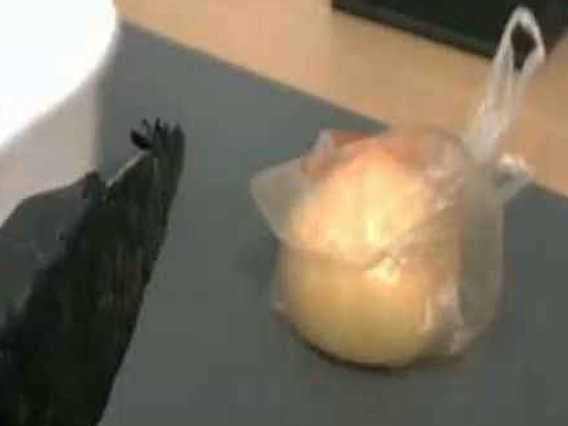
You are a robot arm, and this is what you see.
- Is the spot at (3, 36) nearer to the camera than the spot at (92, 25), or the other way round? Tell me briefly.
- I'd say the spot at (92, 25).
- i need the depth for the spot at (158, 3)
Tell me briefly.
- Roughly 22.7 inches from the viewpoint.
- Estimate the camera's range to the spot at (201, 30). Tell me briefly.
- 21.0 inches, roughly.
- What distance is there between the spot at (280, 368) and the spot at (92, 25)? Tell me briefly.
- approx 5.1 inches
